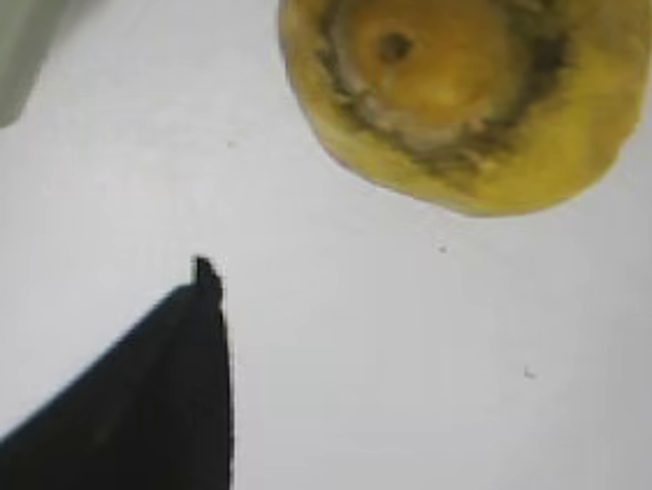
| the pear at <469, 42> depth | 0.18 metres |
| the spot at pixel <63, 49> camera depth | 0.26 metres |
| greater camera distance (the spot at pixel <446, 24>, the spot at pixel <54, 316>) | The spot at pixel <54, 316> |
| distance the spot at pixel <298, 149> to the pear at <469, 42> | 0.09 metres |
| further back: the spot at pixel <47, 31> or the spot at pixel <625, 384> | The spot at pixel <625, 384> |
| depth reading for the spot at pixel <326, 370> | 0.29 metres |
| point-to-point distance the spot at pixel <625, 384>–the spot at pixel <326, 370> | 0.08 metres |
